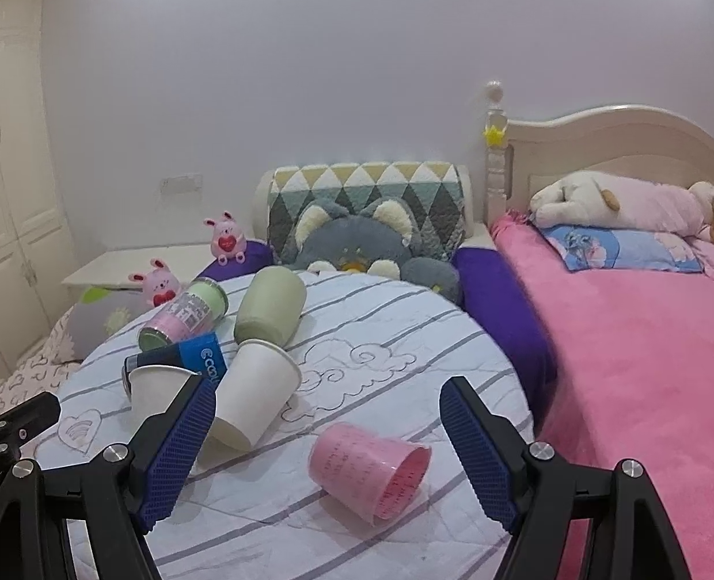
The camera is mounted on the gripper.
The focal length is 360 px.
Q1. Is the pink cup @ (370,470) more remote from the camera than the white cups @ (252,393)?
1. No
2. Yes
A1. 1.

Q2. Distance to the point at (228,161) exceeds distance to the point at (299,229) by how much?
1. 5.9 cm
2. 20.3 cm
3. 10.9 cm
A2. 2.

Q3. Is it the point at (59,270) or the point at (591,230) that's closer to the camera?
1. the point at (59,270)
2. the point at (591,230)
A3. 2.

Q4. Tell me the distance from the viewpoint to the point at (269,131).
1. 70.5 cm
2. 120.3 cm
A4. 2.

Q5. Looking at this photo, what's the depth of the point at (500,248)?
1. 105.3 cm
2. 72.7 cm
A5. 1.

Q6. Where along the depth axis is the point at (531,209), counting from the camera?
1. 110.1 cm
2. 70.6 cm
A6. 1.

